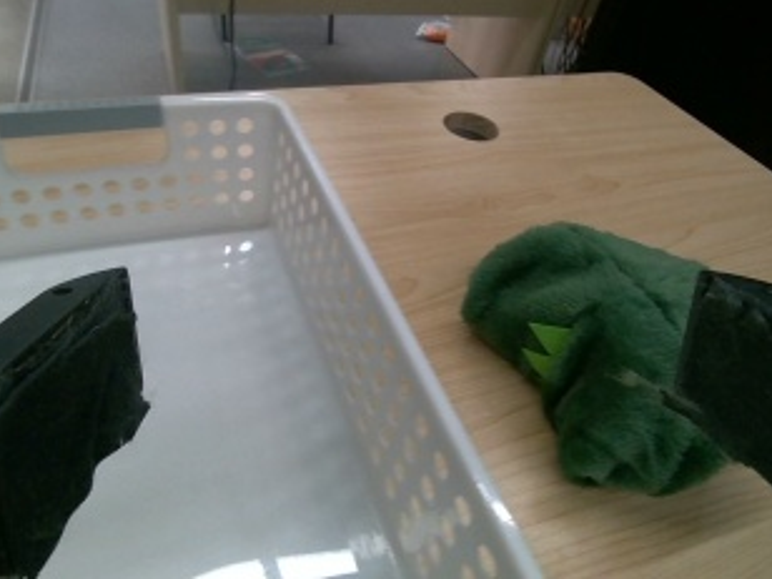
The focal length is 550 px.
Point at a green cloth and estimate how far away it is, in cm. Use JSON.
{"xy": [582, 297], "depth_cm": 24.6}
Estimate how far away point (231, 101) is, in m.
0.295
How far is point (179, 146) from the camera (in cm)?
29.8
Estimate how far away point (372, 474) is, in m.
0.233
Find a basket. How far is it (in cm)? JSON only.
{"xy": [297, 472], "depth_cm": 23.6}
